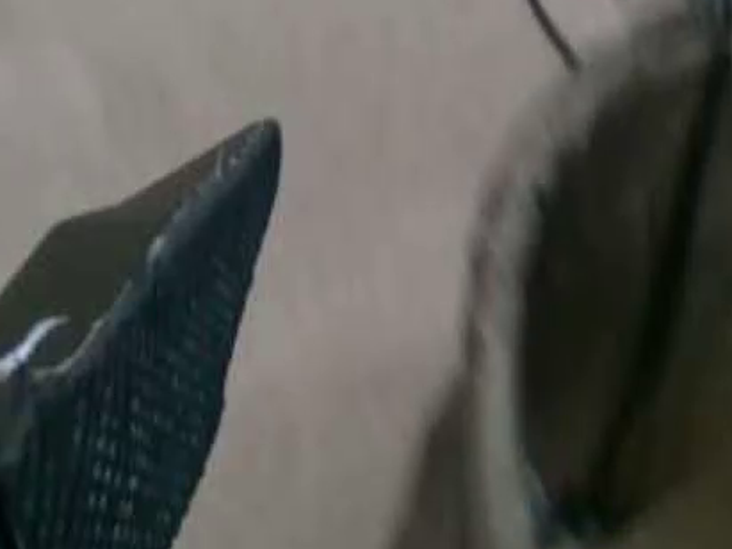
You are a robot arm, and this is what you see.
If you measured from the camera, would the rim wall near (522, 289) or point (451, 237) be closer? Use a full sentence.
Between the rim wall near (522, 289) and point (451, 237), the one closer to the camera is the rim wall near (522, 289).
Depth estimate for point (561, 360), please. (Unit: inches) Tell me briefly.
Point (561, 360) sits 13.2 in from the camera.
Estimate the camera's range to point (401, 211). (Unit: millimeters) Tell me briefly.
From the lens, point (401, 211) is about 534 mm away.
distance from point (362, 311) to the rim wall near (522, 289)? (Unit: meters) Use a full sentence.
distance from point (362, 311) to the rim wall near (522, 289) is roughly 0.278 m
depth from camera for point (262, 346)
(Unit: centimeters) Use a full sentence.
Seen from the camera, point (262, 346) lies at a depth of 47.6 cm.
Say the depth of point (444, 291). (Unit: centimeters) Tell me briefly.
From the lens, point (444, 291) is about 51.6 cm away.
